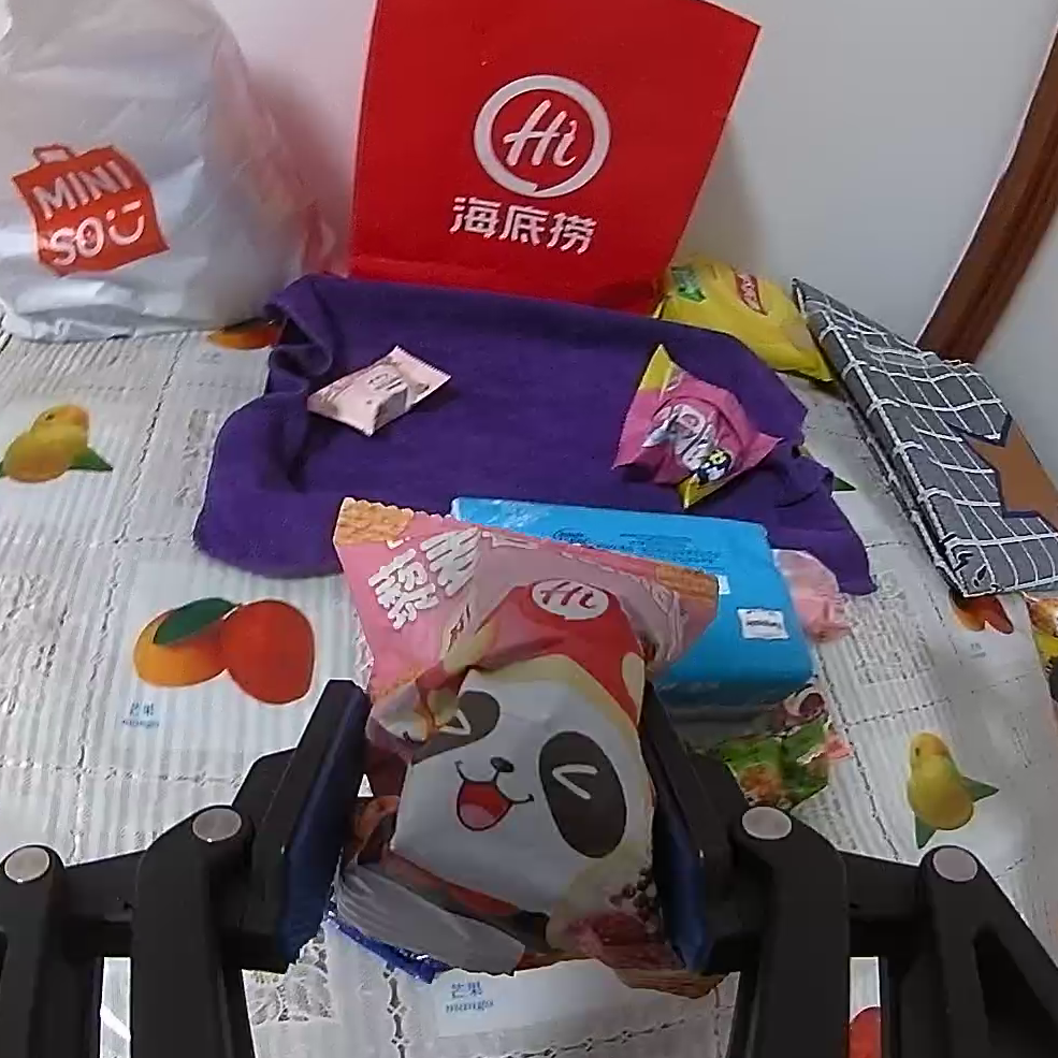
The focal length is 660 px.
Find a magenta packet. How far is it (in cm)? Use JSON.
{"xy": [687, 430], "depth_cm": 34.7}
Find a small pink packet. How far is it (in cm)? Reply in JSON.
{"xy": [376, 392], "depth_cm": 36.5}
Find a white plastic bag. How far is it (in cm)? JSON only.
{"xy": [91, 150], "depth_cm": 27.3}
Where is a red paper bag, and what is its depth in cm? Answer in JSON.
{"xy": [553, 118], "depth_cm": 34.7}
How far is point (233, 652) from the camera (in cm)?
27.1
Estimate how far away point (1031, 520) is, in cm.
44.5
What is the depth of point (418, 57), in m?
0.310
